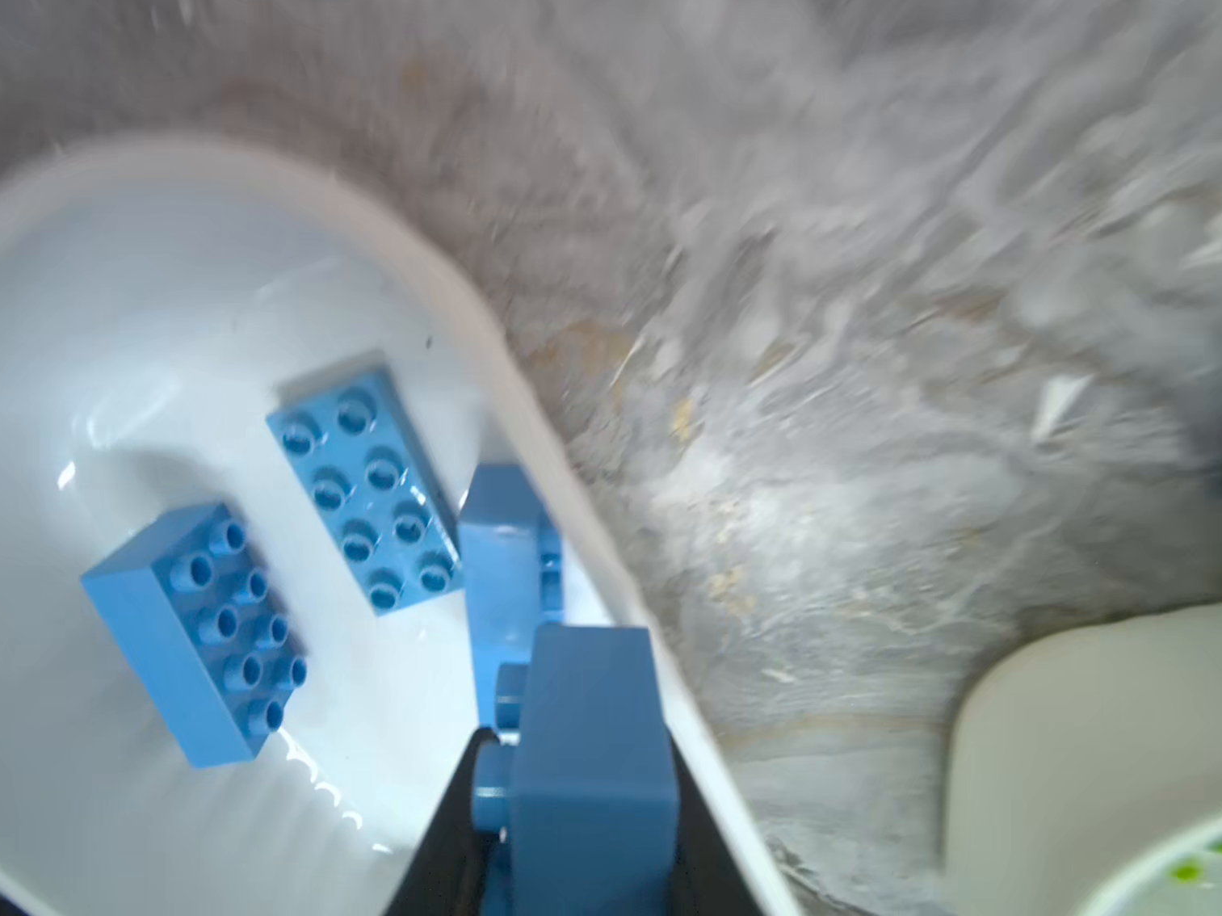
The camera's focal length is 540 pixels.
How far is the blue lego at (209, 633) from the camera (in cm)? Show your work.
True size ~ 6.4 cm
Opposite edges: (146, 528), (270, 735)
Size in the image = sqrt((270 - 146)**2 + (735 - 528)**2) = 241 px
Distance from the camera = focal length * true size / size in the image = 540 * 6.4 / 241 = 14.3 cm
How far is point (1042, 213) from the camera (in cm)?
13.4
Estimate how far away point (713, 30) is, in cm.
12.1
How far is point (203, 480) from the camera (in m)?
0.157
